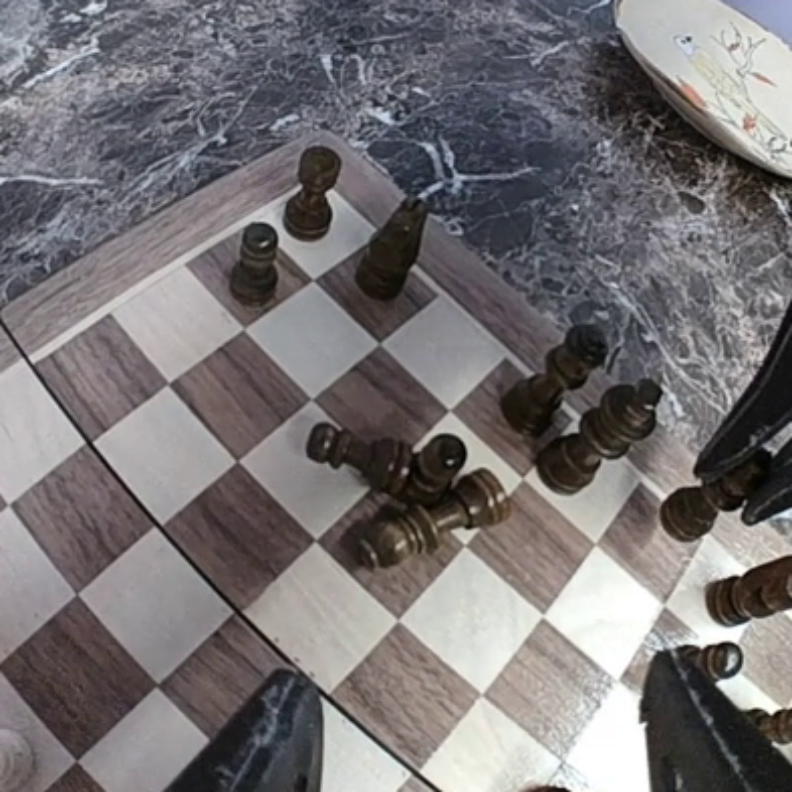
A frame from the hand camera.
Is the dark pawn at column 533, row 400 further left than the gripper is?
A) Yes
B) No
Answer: B)
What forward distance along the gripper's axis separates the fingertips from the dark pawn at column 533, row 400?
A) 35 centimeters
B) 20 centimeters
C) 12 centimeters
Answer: C)
